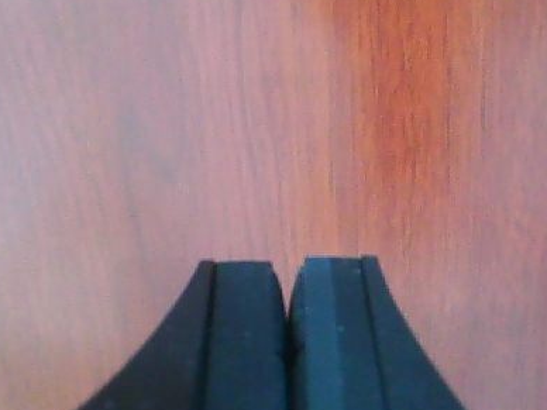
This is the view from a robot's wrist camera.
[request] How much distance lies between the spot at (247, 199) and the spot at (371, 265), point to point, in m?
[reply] 0.168 metres
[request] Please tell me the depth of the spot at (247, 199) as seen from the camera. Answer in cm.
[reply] 26.8 centimetres
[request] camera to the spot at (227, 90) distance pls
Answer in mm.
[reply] 246 millimetres
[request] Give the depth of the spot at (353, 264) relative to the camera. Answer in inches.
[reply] 4.0 inches
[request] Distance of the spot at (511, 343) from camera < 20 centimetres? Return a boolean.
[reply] false
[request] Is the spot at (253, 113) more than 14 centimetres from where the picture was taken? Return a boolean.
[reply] true
